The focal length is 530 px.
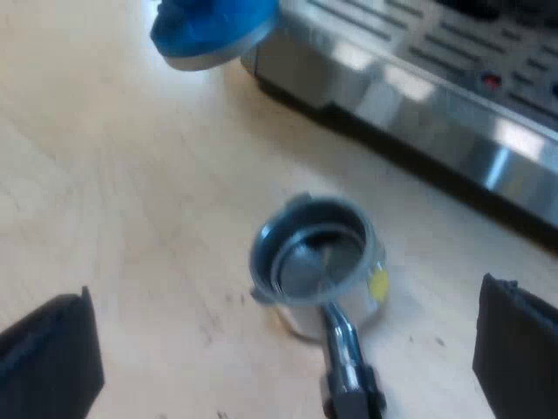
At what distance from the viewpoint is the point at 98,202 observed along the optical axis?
317 mm

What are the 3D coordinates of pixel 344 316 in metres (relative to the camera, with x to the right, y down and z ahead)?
(0.025, 0.043, 0.233)

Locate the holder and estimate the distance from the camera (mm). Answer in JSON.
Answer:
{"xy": [316, 263], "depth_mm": 268}

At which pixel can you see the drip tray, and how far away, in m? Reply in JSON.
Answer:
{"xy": [436, 78], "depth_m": 0.281}

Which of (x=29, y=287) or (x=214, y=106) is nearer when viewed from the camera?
(x=29, y=287)

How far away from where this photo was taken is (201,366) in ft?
0.815

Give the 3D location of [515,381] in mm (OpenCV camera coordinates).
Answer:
(40, 29, 95)

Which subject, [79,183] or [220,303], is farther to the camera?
[79,183]

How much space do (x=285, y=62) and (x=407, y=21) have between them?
7.6cm

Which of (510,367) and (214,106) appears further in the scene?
(214,106)

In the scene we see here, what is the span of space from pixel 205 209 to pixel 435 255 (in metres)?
0.131

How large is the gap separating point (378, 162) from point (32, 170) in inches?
8.50

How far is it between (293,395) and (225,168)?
0.486 feet

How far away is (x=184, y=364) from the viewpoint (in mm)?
250

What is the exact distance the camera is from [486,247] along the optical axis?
280 mm

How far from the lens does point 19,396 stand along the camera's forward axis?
7.6 centimetres

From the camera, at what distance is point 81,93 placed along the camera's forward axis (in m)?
0.384

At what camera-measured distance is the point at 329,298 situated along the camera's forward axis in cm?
22.4

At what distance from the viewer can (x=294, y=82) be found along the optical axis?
0.336 meters
